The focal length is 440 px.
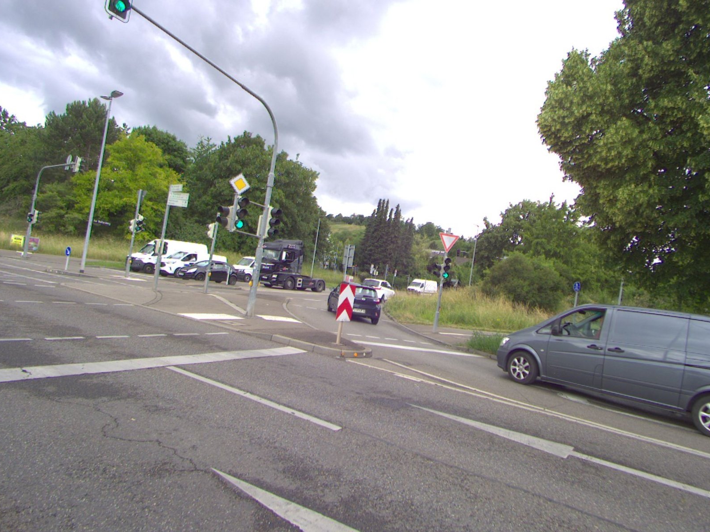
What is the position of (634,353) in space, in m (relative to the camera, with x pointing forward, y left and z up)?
(7.32, -4.83, -1.45)

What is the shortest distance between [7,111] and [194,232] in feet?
99.0

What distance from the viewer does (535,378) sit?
27.9ft

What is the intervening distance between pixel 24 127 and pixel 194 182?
22449mm

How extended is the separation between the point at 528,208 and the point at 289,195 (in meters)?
32.3

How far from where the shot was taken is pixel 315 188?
6513 centimetres

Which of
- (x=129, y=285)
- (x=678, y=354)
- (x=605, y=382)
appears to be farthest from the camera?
(x=129, y=285)

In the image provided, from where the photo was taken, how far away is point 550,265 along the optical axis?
27158 millimetres

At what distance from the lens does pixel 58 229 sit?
47.8 meters

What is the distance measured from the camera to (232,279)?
30093mm

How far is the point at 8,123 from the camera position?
59.1 metres

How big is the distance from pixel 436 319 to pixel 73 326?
17.0 metres

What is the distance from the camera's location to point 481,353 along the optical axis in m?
13.3

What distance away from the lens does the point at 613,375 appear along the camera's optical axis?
7.49 metres

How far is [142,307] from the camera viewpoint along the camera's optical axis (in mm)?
11765

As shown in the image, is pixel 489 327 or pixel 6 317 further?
pixel 489 327

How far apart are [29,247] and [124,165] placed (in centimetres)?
1754

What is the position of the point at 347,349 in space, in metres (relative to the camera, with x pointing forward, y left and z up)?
(8.65, 0.14, -1.60)

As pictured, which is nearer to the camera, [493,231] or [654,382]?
[654,382]

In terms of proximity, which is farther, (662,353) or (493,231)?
(493,231)

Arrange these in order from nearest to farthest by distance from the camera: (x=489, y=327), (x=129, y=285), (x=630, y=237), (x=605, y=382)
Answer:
1. (x=605, y=382)
2. (x=630, y=237)
3. (x=129, y=285)
4. (x=489, y=327)

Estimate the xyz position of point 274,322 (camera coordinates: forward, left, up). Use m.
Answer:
(12.14, 2.23, -1.51)

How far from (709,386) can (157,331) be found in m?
9.50
